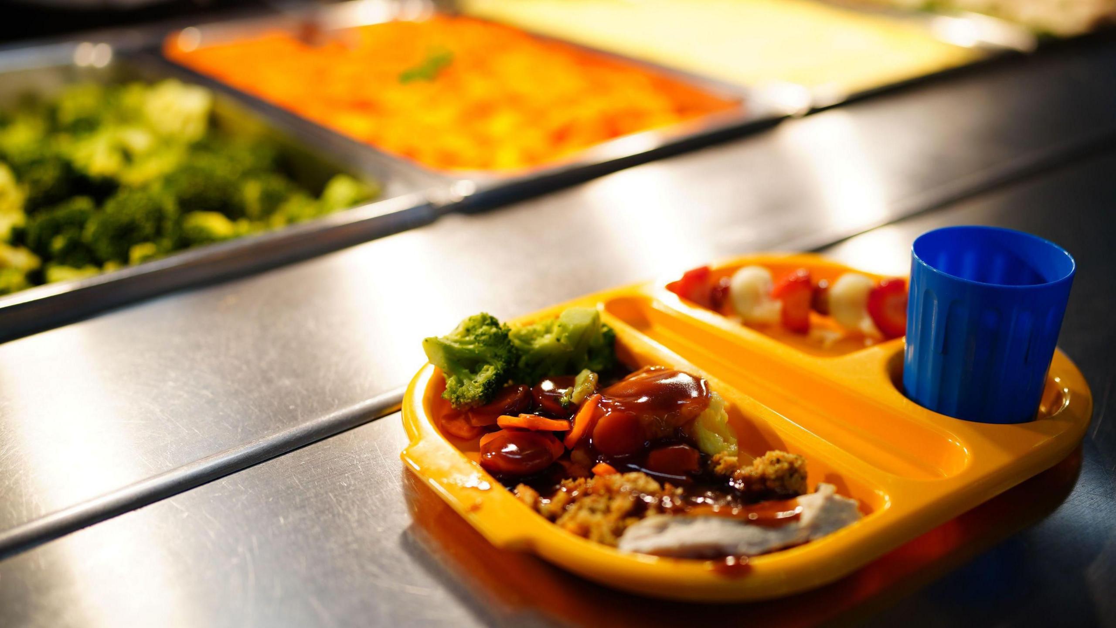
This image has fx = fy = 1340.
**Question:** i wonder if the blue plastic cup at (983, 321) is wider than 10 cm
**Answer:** nope

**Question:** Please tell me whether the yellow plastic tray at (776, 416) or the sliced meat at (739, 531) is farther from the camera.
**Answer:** yellow plastic tray

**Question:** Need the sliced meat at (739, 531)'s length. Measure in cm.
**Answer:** 10.0

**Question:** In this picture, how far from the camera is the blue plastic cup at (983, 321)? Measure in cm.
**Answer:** 60.8

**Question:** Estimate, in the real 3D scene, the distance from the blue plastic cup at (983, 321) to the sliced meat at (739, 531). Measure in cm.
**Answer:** 15.7

